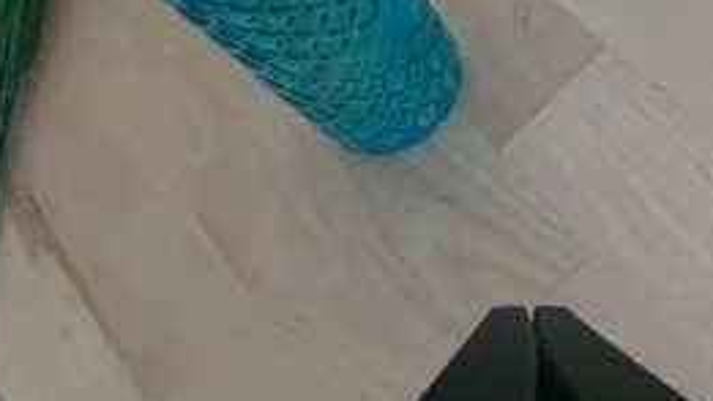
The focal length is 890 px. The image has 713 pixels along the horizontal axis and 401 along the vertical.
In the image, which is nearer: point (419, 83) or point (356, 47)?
point (356, 47)

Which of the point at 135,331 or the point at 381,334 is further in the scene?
the point at 135,331

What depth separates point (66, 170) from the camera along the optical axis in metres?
0.35

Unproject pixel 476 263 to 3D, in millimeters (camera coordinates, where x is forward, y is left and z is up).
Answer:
(272, -38, -19)

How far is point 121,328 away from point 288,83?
0.12 metres

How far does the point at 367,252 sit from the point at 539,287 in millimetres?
58

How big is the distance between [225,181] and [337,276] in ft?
0.19

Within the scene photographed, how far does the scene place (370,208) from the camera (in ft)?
0.96

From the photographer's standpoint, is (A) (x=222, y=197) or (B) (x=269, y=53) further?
(A) (x=222, y=197)

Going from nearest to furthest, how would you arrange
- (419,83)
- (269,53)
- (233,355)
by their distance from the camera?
(269,53) → (419,83) → (233,355)

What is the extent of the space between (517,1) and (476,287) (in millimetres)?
98

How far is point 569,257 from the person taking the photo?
0.26 metres

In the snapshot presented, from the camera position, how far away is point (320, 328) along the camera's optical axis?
0.941 feet

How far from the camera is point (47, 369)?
12.76 inches

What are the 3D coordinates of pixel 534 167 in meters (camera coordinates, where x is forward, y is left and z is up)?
(0.273, -0.056, 0.010)

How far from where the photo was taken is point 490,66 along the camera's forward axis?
0.950ft

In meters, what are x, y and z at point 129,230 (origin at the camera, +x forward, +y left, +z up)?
(0.328, 0.080, -0.011)

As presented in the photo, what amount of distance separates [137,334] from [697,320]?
18.5 cm

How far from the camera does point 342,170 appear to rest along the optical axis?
11.83 inches

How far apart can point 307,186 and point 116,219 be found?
0.08 metres

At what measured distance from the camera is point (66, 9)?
373 millimetres

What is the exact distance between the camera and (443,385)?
8.0 cm

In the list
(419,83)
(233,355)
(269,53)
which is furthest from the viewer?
(233,355)
